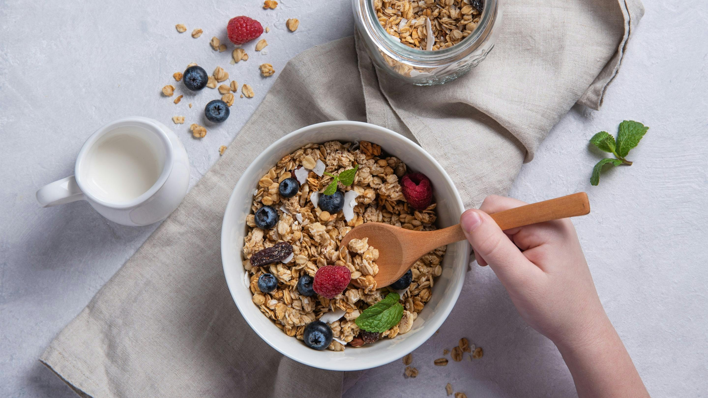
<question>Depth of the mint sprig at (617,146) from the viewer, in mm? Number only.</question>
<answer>398</answer>
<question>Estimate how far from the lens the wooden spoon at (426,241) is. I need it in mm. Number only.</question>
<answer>323</answer>
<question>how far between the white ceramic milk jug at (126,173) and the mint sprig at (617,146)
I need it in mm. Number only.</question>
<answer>338</answer>
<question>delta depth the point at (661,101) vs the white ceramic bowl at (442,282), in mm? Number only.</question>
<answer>63</answer>
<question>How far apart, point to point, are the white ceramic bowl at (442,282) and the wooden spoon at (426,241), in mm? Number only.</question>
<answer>34</answer>
